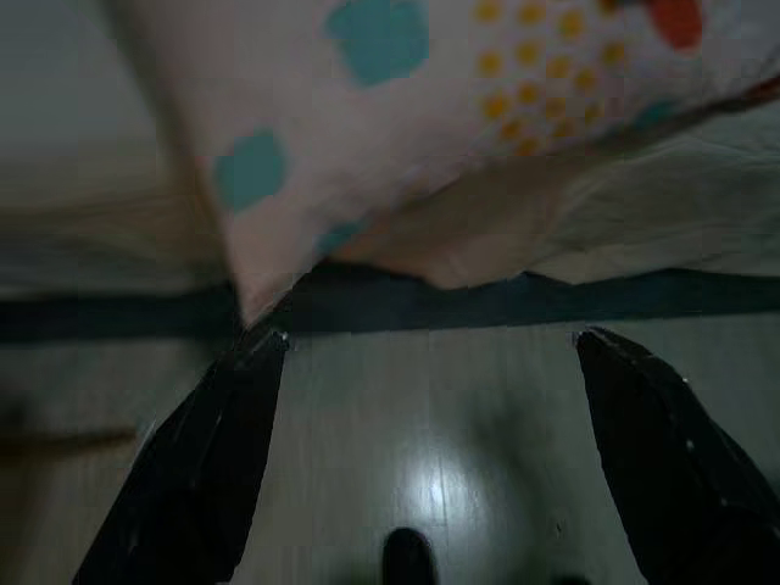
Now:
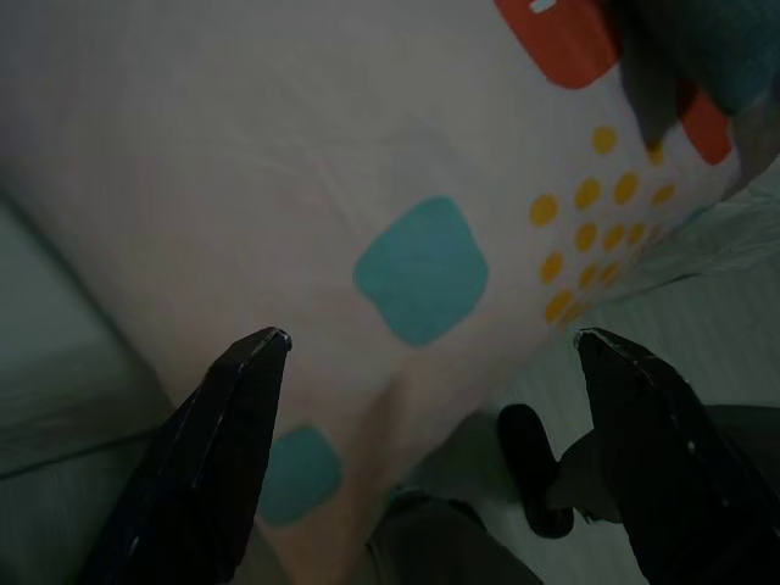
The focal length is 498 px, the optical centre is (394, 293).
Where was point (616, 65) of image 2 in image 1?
out of view
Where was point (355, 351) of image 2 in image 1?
[254, 111]
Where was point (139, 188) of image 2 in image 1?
out of view
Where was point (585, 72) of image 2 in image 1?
out of view
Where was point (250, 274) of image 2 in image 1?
[189, 48]
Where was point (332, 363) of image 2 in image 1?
[236, 117]
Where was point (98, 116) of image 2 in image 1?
out of view
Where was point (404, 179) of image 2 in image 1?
out of view
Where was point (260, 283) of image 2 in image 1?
[195, 54]
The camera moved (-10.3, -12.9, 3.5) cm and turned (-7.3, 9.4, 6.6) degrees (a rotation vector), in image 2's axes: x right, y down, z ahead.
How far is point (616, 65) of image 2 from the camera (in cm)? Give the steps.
In image 1: out of view, so can't triangulate
Estimated depth ≈ 21.8 cm
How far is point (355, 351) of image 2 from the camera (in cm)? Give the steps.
In image 1: (254, 111)
Lens distortion: small
With the camera's turn undone = (254, 111) rotated by (7.3, -9.4, -6.6) degrees = (122, 44)
Disparity in y = 44 − 351 = -307 px
Pixels from centre = 44 − 293 = -249 px
Depth = (focal length × move down − pixels from centre × move ahead) ÷ disparity = (498 × (-12.9) − (-249) × 3.5) ÷ (-307) = (-6424.2 − (-871.5)) ÷ (-307) = -5552.7 ÷ (-307) = 18.1 cm
